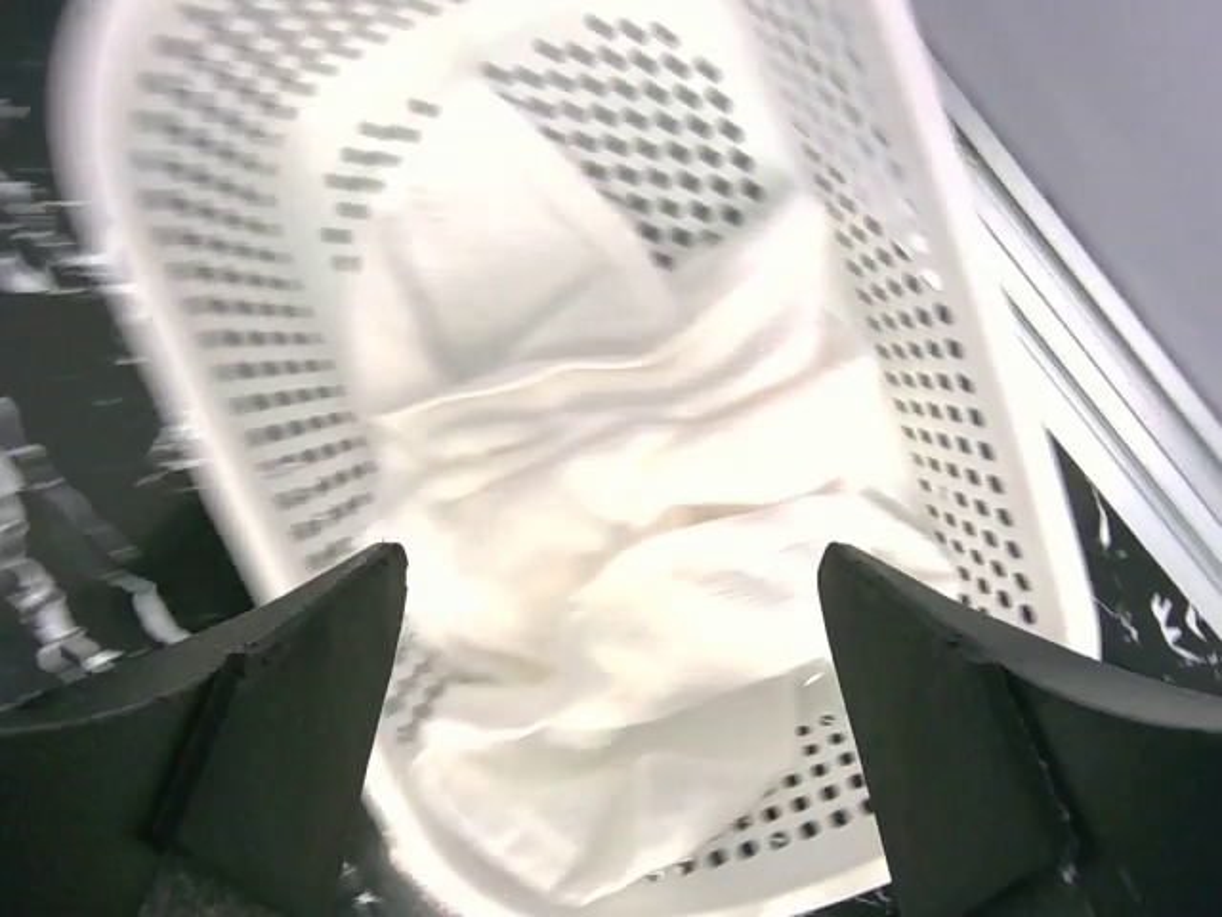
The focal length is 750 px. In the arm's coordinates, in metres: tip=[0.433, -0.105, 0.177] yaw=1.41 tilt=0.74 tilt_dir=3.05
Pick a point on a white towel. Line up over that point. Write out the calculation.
White towel: at (617, 507)
Going straight down, the gripper lands at: (638, 464)
Gap right in the image ≈ -0.008 m
Gap up in the image ≈ -0.018 m
Image right, in the arm's axes = (cos(yaw), sin(yaw)) = (cos(1.41), sin(1.41)) = (0.160, 0.987)
Image up, in the arm's axes = (-sin(yaw), cos(yaw)) = (-0.987, 0.160)
Move = gap right * image right + gap up * image up = -0.008 * (0.160, 0.987) + (-0.018) * (-0.987, 0.160) = (0.016, -0.011) m
Target = tip + move = (0.433, -0.105) + (0.016, -0.011) = (0.449, -0.116) m
Distance to move = sqrt(0.016^2 + (-0.011)^2) = 0.019 m
Lined up before the move (within 0.02 m)? 0.019 < 0.02, so yes
